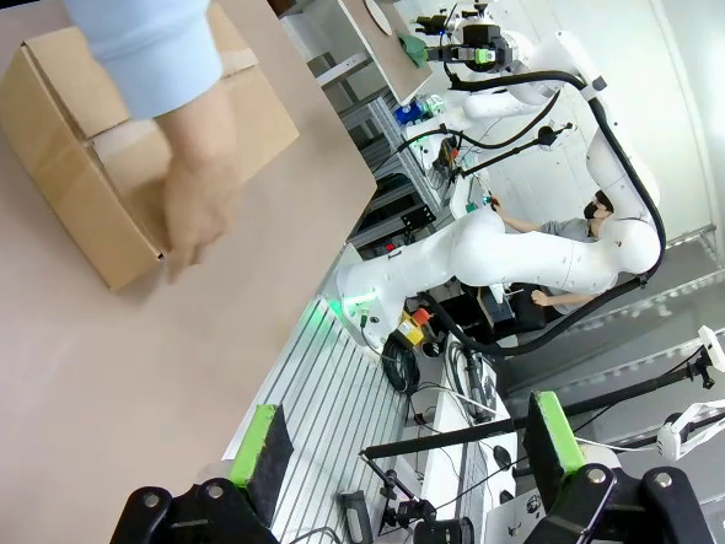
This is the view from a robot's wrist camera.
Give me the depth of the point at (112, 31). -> I'd estimate 0.233 metres.
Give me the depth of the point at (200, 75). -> I'd estimate 0.289 metres.
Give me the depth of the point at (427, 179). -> I'd estimate 1.937 metres.
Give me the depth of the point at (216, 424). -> I'd estimate 0.475 metres.
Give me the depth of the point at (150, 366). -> I'd estimate 0.427 metres.
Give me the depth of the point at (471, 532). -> I'd estimate 0.767 metres.
